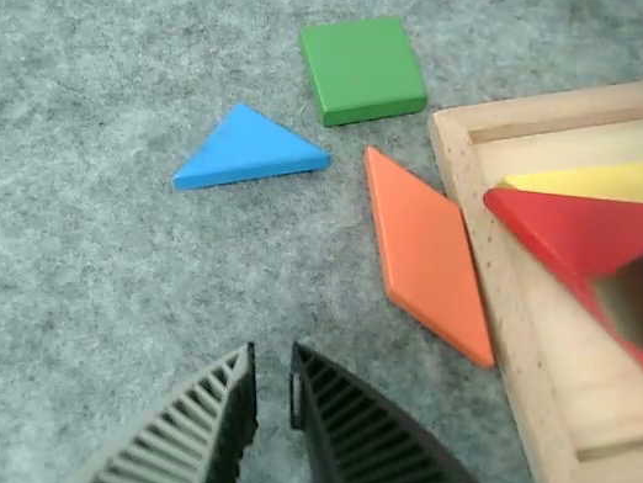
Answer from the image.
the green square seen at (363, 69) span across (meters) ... 0.035
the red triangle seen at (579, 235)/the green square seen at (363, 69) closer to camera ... red triangle
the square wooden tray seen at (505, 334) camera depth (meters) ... 0.146
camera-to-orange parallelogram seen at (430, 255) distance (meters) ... 0.155
